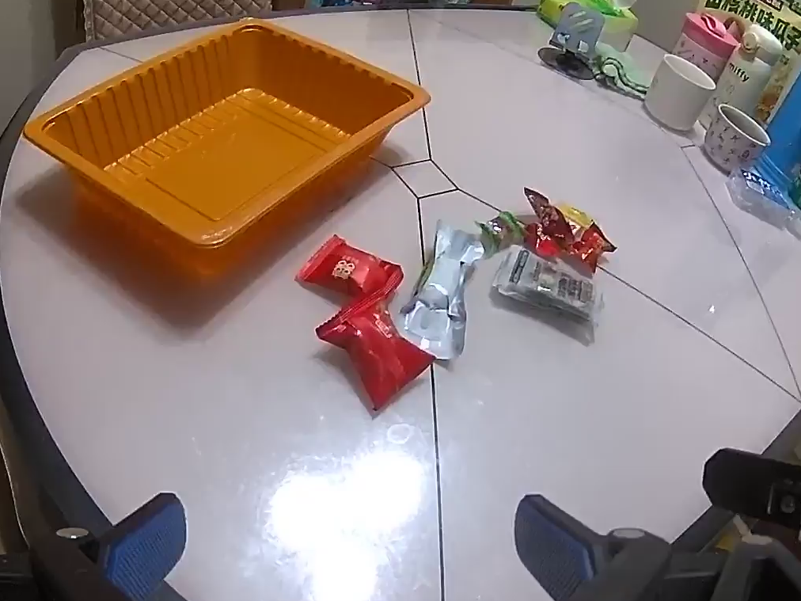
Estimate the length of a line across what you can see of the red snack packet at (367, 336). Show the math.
Actual size ≈ 6.1 cm
Edges: (345, 308), (404, 385)
Size in pixels = √((404 - 345)² + (385 - 308)²) = 97 px
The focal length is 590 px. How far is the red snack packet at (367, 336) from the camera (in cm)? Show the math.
Depth = focal length · actual size / size in pixels = 590 · 6.1 / 97 = 37.1 cm
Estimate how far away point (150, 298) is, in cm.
39.2
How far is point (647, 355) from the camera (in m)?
0.437
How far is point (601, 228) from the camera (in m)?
0.521
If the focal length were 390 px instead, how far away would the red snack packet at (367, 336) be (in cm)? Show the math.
Depth = focal length · actual size / size in pixels = 390 · 6.1 / 97 = 24.5 cm
